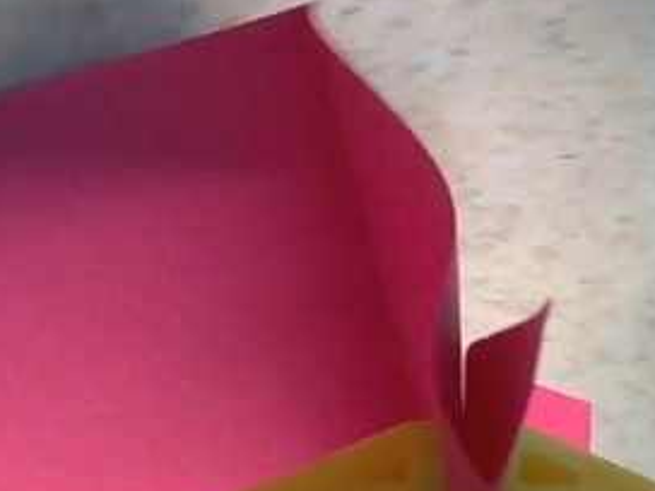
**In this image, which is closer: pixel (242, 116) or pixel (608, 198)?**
Pixel (242, 116) is closest.

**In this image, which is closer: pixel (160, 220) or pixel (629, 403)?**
Pixel (160, 220) is closest.

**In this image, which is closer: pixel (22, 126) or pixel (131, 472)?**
Pixel (22, 126) is closest.

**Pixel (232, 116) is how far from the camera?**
It's about 0.136 meters away.

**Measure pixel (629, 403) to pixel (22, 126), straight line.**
That's roughly 0.210 meters.

